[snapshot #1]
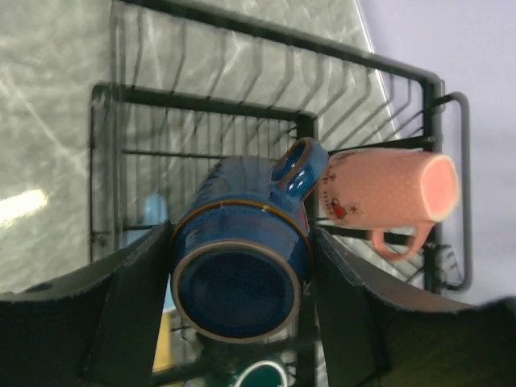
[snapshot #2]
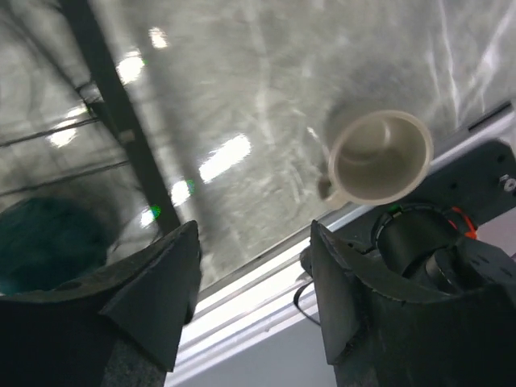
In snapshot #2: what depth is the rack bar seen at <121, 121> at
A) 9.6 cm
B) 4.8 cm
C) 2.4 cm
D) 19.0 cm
D
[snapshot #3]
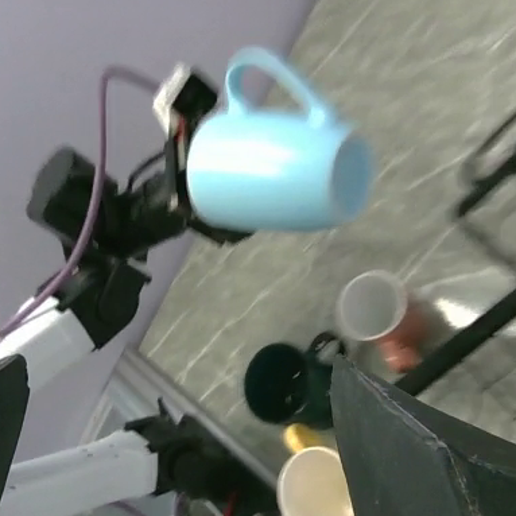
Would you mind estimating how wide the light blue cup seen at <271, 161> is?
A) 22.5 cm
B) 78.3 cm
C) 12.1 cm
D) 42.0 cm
C
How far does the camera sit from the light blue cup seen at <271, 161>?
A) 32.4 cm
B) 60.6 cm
A
